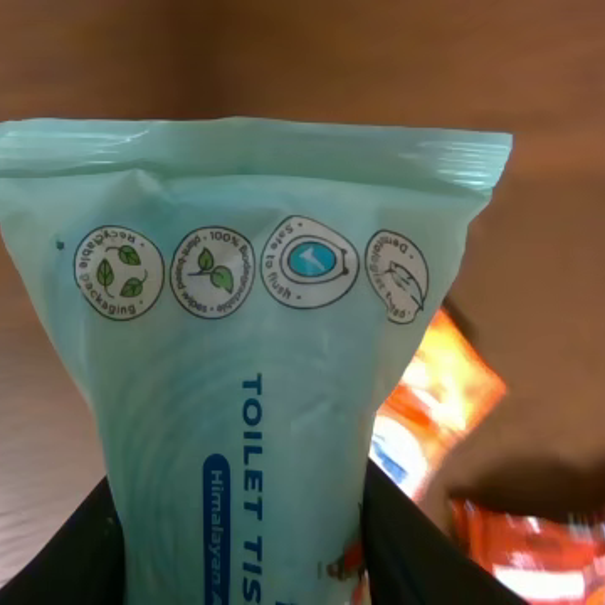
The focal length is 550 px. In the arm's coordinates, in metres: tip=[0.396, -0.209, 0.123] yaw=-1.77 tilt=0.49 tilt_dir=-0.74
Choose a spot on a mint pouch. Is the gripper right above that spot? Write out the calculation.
Mint pouch: pixel (234, 246)
Going straight down, the gripper lands at: (230, 500)
Error right in the picture ≈ -0.003 m
Error up in the picture ≈ 0.042 m
Picture right, in the arm's axes = (cos(yaw), sin(yaw)) = (cos(-1.77), sin(-1.77)) = (-0.198, -0.980)
Picture up, in the arm's axes = (-sin(yaw), cos(yaw)) = (0.980, -0.198)
Move = error right * picture right + error up * picture up = -0.003 * (-0.198, -0.980) + 0.042 * (0.980, -0.198) = (0.042, -0.005) m
Goal = tip + move = (0.396, -0.209) + (0.042, -0.005) = (0.438, -0.214) m
Distance to move = sqrt(0.042^2 + (-0.005)^2) = 0.042 m
Lined up (within 0.02 m)? 0.042 >= 0.02, so no
